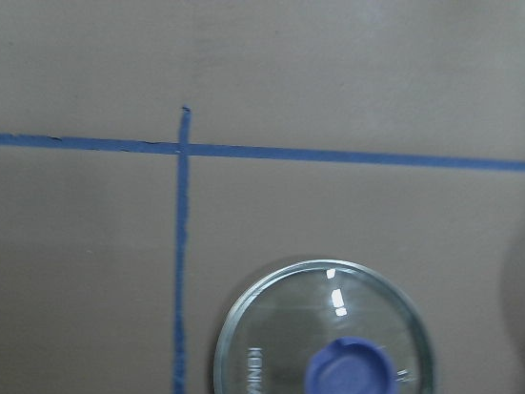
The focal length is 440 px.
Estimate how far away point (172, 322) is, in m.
0.34
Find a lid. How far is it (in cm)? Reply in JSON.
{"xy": [323, 371], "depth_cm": 30.0}
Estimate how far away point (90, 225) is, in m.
0.35
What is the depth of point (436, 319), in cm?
36.4
